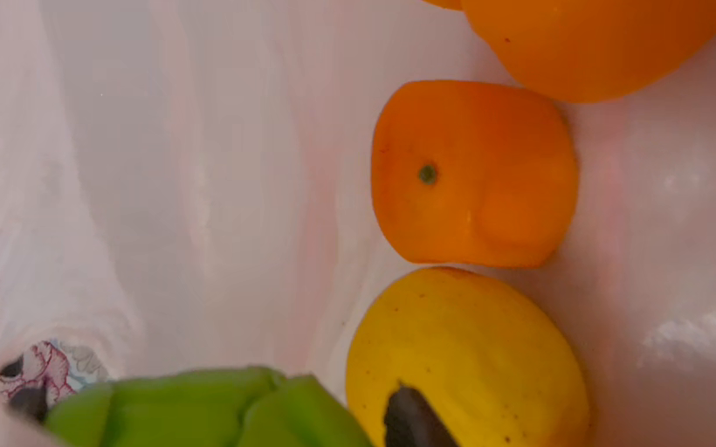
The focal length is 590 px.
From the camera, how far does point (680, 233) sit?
211mm

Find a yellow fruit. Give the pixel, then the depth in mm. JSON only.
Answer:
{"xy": [464, 364], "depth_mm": 213}

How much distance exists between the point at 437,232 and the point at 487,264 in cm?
2.1

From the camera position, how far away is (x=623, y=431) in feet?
0.764

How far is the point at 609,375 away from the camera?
235mm

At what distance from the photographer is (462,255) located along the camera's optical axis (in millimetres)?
234

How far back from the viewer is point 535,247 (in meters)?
0.237

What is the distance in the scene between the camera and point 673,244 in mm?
212

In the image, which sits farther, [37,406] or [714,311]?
[714,311]

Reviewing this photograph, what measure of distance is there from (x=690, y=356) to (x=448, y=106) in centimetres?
9.8

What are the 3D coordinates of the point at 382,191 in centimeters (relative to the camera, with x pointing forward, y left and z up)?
(25.0, -0.8, 1.4)

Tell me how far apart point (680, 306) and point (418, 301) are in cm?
7.5

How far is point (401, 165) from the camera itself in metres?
0.239

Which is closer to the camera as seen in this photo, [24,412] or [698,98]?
[24,412]

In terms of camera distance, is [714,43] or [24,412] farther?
[714,43]

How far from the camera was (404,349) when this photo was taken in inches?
8.66

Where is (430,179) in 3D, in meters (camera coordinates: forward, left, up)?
(0.231, -0.024, 0.017)
